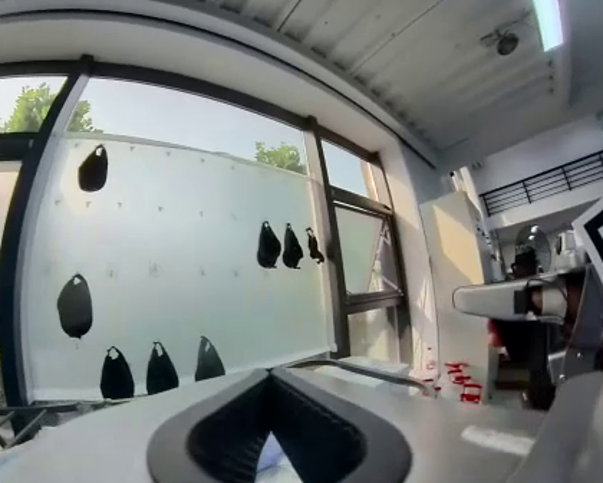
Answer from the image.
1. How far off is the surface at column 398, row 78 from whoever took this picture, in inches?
~66.8 in
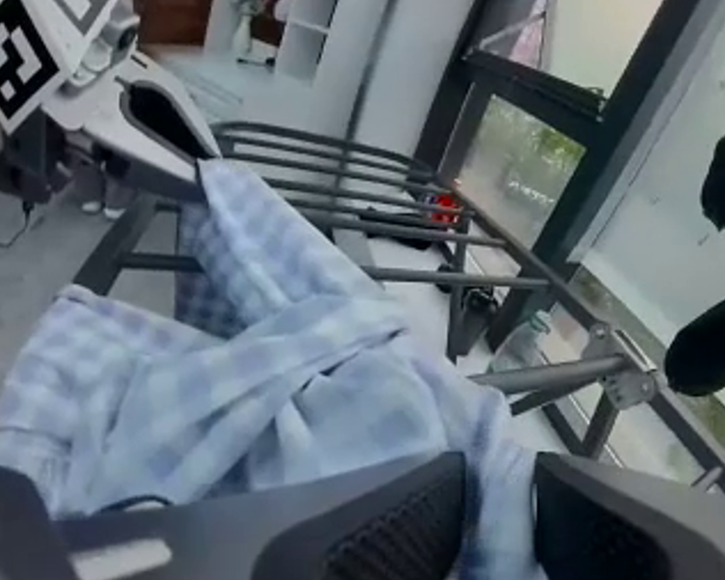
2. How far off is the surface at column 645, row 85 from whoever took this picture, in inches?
~18.9 in
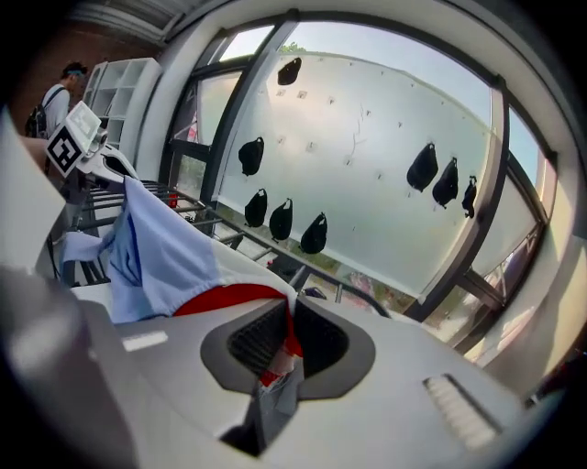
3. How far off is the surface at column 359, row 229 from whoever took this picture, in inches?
~28.0 in
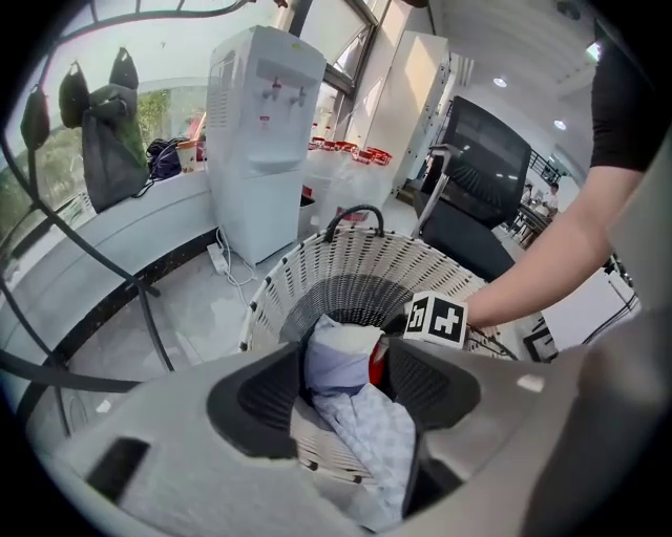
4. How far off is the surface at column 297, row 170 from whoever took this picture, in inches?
~22.4 in
